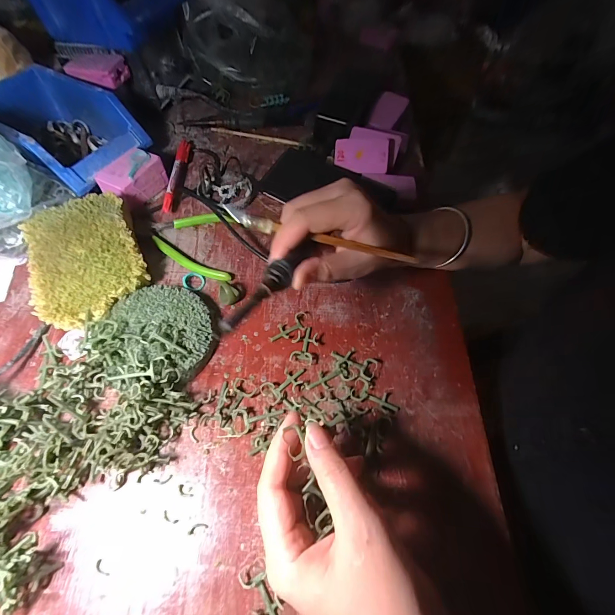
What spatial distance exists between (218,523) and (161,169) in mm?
391

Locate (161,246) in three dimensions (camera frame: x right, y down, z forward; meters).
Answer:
(-0.164, -0.068, 0.370)

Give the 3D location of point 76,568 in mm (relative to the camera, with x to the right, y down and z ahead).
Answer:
(-159, 180, 227)

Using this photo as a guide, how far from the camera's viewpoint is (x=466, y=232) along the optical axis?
33.7cm

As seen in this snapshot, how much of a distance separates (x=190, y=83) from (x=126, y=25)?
0.170 meters

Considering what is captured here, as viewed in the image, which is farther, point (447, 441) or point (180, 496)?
point (447, 441)

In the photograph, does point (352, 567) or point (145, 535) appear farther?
point (145, 535)

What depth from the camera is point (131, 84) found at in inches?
18.48

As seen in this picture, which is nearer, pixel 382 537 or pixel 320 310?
pixel 382 537

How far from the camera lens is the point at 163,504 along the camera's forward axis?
247mm

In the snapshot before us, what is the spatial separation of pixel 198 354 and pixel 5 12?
1.993ft

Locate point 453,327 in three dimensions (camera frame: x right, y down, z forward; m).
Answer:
(0.151, 0.021, 0.340)

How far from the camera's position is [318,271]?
0.245 metres

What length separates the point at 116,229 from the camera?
0.329m

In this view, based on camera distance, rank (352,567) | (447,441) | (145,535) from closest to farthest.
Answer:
(352,567), (145,535), (447,441)

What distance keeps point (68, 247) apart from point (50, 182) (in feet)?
0.372

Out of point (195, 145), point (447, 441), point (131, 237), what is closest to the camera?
point (447, 441)

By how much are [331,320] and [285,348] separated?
0.181 ft

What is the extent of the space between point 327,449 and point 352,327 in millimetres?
154

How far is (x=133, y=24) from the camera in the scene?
41.0cm

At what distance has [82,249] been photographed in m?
0.316

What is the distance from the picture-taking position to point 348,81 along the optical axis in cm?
69.2

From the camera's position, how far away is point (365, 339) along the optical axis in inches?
12.78
